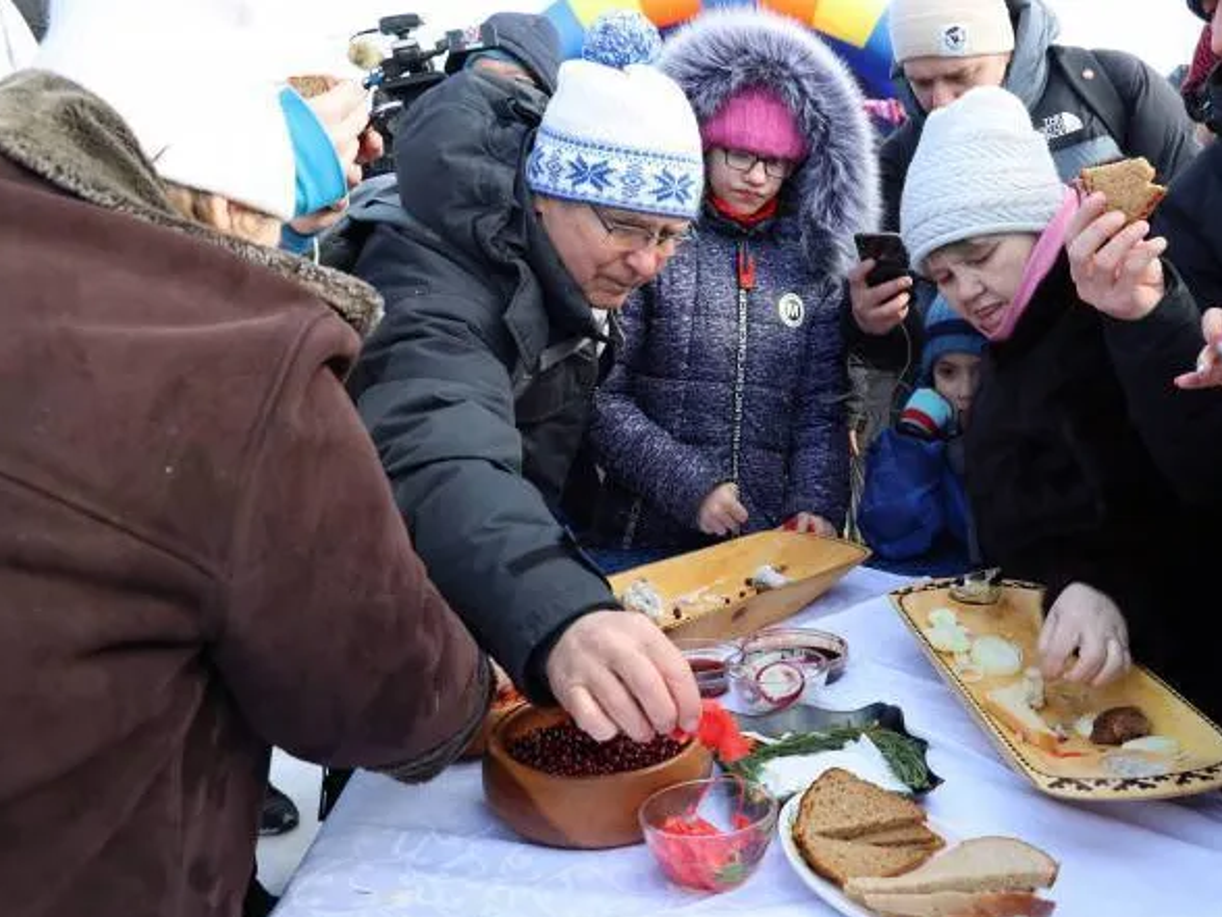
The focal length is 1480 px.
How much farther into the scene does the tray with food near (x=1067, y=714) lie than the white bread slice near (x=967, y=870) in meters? 0.33 meters
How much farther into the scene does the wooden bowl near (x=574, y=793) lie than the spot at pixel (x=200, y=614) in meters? 0.32 meters
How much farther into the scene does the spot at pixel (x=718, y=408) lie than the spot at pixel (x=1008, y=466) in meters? 0.65 meters
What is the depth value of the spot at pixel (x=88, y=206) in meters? 1.03 meters
